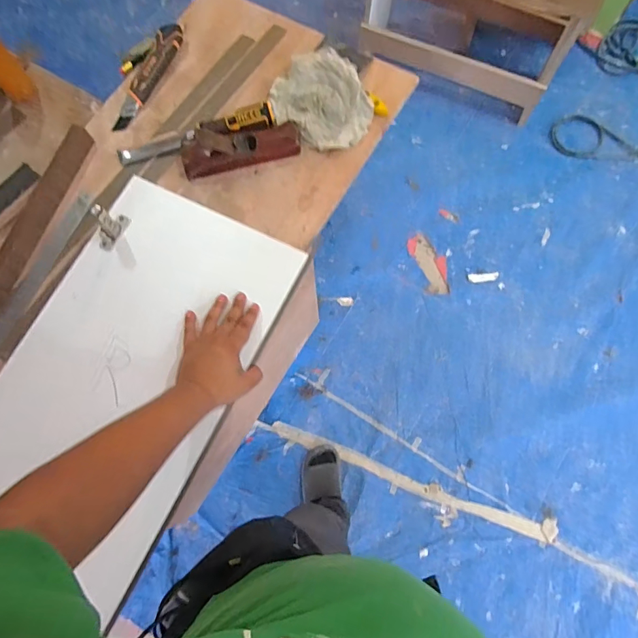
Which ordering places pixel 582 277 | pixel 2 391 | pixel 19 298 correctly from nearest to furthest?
pixel 2 391 → pixel 19 298 → pixel 582 277

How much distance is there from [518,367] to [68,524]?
1.33 m

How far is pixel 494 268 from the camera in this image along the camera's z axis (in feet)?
4.81

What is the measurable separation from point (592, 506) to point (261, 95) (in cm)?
138.9

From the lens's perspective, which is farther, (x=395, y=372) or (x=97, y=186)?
(x=395, y=372)

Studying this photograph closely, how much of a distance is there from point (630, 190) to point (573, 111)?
38.1 cm

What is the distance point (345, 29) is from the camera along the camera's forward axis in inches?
68.88

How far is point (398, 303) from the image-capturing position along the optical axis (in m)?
1.42

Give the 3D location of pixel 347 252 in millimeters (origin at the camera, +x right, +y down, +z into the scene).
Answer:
(101, -229, 1482)

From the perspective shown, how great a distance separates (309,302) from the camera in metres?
1.03

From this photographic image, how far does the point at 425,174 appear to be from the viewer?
156.9cm

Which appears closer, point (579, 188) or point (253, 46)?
point (253, 46)

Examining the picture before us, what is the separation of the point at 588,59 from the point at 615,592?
1903 mm

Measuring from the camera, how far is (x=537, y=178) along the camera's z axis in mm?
1568

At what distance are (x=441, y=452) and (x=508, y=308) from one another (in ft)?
1.76

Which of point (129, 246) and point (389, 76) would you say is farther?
point (389, 76)

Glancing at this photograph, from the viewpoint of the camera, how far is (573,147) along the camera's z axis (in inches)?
63.06

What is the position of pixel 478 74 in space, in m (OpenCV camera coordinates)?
(0.563, -0.855, 1.519)

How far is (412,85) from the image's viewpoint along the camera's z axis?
0.77 m

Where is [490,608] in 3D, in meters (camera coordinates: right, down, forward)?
(0.480, 0.808, 1.138)

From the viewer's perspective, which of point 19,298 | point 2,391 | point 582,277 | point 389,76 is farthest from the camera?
point 582,277

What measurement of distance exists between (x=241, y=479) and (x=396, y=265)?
872mm

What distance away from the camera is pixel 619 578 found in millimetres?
1151
